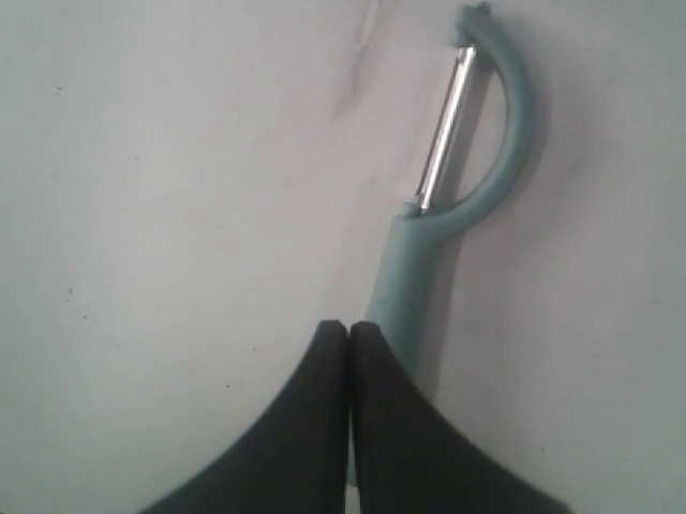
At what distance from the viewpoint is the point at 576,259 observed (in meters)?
0.172

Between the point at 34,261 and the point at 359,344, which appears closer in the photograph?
the point at 359,344

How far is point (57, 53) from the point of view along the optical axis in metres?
0.186

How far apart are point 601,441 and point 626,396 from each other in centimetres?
1.8

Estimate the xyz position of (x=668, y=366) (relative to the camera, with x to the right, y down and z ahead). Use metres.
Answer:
(0.106, 0.043, 0.174)

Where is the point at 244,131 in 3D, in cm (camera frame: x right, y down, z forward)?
(-3.3, -3.5, 18.1)

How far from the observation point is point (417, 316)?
0.181 m

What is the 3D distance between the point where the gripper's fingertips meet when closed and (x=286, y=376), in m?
0.082

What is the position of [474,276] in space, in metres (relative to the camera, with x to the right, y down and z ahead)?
(0.045, 0.014, 0.178)

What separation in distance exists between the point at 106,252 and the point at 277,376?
0.259 feet

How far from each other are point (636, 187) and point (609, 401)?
0.072 m

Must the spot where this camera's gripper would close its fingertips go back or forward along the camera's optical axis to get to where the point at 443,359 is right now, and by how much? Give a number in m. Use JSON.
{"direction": "forward", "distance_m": 0.066}

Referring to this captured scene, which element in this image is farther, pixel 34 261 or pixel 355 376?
pixel 34 261

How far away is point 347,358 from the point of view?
0.329ft

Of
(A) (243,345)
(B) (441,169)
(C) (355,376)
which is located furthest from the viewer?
(A) (243,345)

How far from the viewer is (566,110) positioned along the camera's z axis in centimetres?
16.4

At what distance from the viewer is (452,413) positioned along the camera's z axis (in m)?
0.189

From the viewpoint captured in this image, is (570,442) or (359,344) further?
(570,442)

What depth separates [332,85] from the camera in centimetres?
17.3

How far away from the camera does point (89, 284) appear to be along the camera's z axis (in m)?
0.203

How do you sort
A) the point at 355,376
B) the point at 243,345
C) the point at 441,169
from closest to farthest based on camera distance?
the point at 355,376
the point at 441,169
the point at 243,345

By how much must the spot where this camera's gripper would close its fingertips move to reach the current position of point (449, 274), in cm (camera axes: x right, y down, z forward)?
(3.5, -2.0, 5.9)

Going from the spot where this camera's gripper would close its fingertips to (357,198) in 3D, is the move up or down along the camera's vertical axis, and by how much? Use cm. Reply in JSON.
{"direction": "up", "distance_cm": 4.6}

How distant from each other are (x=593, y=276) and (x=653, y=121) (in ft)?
0.166

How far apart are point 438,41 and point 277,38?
5.2cm

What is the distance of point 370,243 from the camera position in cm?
18.2
